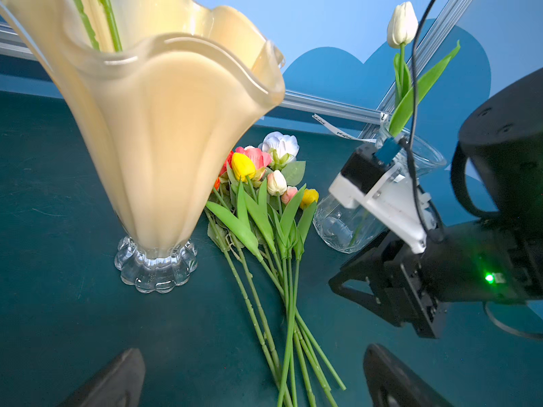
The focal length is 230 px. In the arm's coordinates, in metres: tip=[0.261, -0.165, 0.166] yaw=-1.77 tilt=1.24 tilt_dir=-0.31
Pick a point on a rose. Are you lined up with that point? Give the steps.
Rose: pixel (280, 144)
Where the gripper would land if lowered straight down: (197, 398)
Gap right in the picture ≈ 0.069 m
Gap up in the picture ≈ 0.305 m
Picture right, in the arm's axes = (cos(yaw), sin(yaw)) = (cos(-1.77), sin(-1.77)) = (-0.198, -0.980)
Picture up, in the arm's axes = (-sin(yaw), cos(yaw)) = (0.980, -0.198)
Move = gap right * picture right + gap up * picture up = 0.069 * (-0.198, -0.980) + 0.305 * (0.980, -0.198) = (0.285, -0.128) m
Target = tip + move = (0.261, -0.165) + (0.285, -0.128) = (0.546, -0.293) m
Length of the move = sqrt(0.285^2 + (-0.128)^2) = 0.312 m
Lined up (within 0.02 m)? 0.312 >= 0.02, so no
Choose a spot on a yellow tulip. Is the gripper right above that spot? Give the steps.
Yellow tulip: pixel (243, 167)
Where the gripper would land if lowered straight down: (197, 398)
Gap right in the picture ≈ 0.016 m
Gap up in the picture ≈ 0.250 m
Picture right, in the arm's axes = (cos(yaw), sin(yaw)) = (cos(-1.77), sin(-1.77)) = (-0.198, -0.980)
Picture up, in the arm's axes = (-sin(yaw), cos(yaw)) = (0.980, -0.198)
Move = gap right * picture right + gap up * picture up = 0.016 * (-0.198, -0.980) + 0.250 * (0.980, -0.198) = (0.242, -0.065) m
Target = tip + move = (0.261, -0.165) + (0.242, -0.065) = (0.503, -0.230) m
Length of the move = sqrt(0.242^2 + (-0.065)^2) = 0.251 m
Lined up (within 0.02 m)? 0.251 >= 0.02, so no
